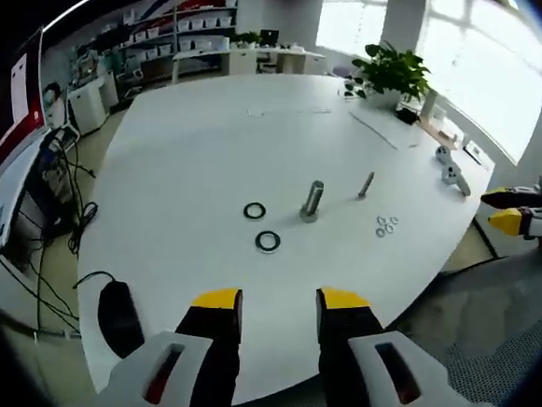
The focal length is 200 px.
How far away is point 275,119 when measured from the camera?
53.8 centimetres

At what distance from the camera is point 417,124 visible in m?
0.748

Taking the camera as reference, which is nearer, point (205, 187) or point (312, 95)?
point (205, 187)

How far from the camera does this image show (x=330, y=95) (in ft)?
2.554

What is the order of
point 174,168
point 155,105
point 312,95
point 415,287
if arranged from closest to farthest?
point 415,287 → point 174,168 → point 155,105 → point 312,95

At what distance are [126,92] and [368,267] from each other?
504.9 cm

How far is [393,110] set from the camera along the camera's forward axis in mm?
806

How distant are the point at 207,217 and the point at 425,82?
1130 mm

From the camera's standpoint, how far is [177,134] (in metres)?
0.462

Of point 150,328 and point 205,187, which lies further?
point 205,187

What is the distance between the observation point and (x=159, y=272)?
232mm

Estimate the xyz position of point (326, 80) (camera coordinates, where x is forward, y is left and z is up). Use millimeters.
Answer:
(1008, -338, 750)

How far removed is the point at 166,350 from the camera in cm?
4.7

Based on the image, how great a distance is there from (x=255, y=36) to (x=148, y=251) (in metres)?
3.556

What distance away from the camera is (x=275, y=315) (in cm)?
21.3

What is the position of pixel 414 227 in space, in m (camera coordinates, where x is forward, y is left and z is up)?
(0.313, -0.283, -0.047)

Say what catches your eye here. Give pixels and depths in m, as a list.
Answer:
- potted plant (391, 72): 0.639 m
- thick upright stud (312, 201): 0.286 m
- large white table (199, 154): 0.408 m
- thinner stud (367, 185): 0.329 m

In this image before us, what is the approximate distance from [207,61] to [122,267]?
549.8cm
